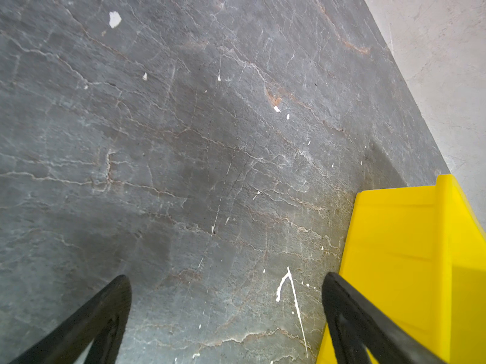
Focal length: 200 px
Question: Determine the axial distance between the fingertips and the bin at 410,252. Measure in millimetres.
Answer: Estimated 55 mm.

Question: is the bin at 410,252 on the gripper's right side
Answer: yes

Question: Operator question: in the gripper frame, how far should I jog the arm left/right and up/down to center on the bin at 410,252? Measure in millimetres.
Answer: Move the gripper 146 mm right and 36 mm down.

